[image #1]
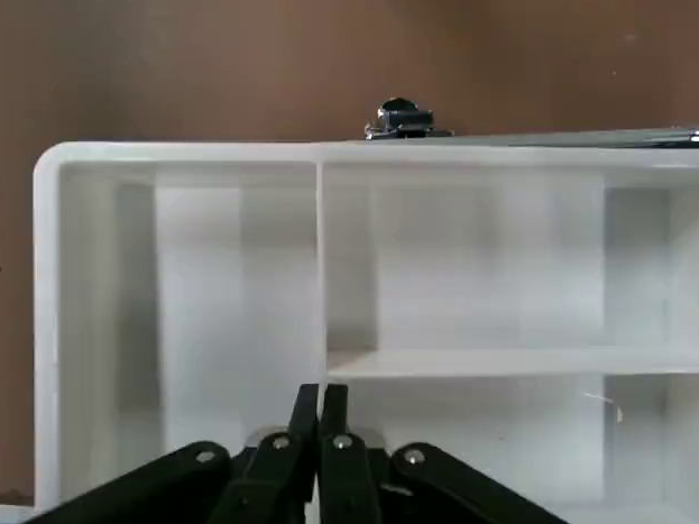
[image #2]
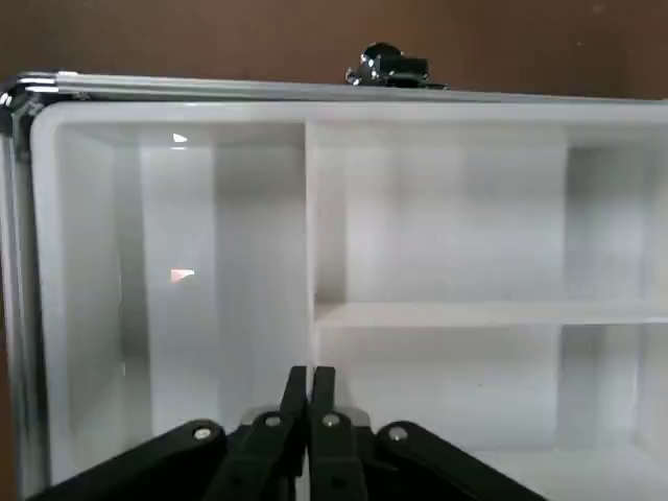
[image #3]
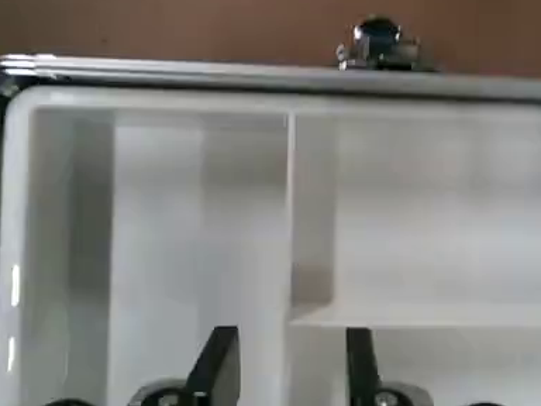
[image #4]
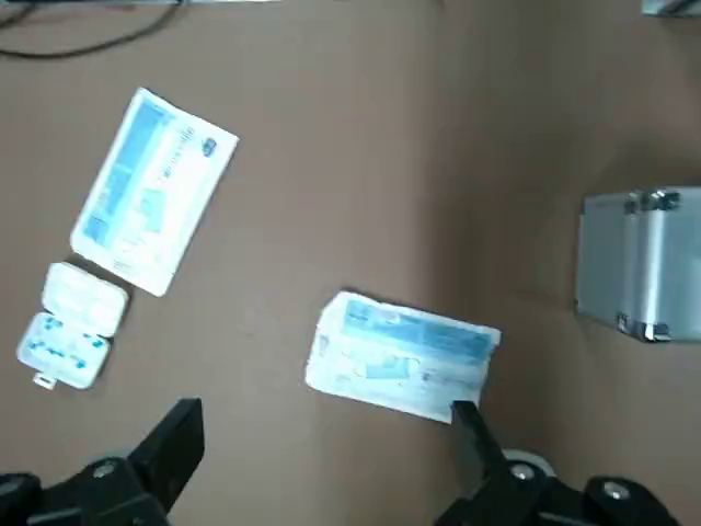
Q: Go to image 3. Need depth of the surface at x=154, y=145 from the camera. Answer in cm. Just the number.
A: 21.2
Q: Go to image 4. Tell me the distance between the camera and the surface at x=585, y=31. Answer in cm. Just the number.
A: 54.8
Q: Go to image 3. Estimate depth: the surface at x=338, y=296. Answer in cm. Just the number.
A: 20.6
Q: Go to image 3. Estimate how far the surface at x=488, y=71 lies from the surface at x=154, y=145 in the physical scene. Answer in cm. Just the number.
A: 18.2
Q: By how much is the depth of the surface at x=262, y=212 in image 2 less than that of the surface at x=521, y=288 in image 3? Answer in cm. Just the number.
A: 3.9
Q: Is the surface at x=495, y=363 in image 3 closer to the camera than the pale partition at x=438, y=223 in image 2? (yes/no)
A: no
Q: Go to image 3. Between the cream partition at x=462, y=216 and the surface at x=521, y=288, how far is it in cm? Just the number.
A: 3.6
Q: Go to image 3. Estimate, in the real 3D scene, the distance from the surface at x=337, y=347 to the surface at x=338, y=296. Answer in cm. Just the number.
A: 1.9
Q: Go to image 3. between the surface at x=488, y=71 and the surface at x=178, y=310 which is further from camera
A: surface at x=488, y=71
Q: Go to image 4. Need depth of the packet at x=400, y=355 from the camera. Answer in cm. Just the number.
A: 57.8
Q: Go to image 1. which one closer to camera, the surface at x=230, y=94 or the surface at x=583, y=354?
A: surface at x=583, y=354
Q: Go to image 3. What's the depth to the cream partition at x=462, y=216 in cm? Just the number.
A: 20.4
